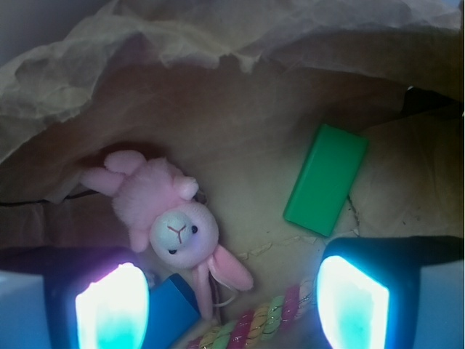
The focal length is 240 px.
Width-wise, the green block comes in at 2.9 cm.
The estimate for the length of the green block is 5.9 cm.
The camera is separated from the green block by 13.4 cm.
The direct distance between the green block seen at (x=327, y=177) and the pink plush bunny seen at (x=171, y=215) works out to 8.8 cm.
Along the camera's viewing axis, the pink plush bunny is 11.7 cm out.
